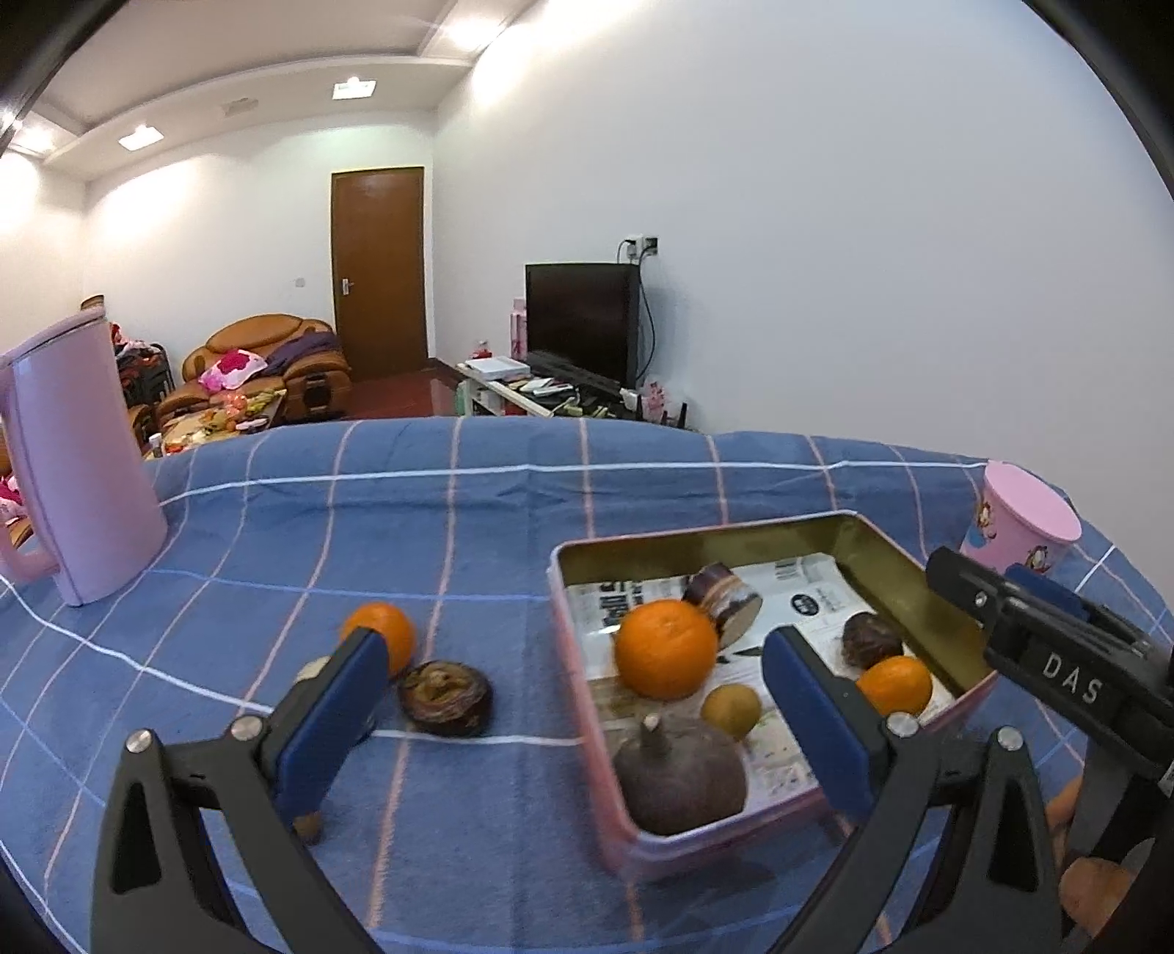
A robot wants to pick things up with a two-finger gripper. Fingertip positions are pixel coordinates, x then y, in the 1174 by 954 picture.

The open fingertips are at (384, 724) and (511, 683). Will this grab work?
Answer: Yes

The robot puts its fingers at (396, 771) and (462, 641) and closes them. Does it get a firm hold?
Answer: Yes

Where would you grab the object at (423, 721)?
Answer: [[445, 767], [451, 652]]

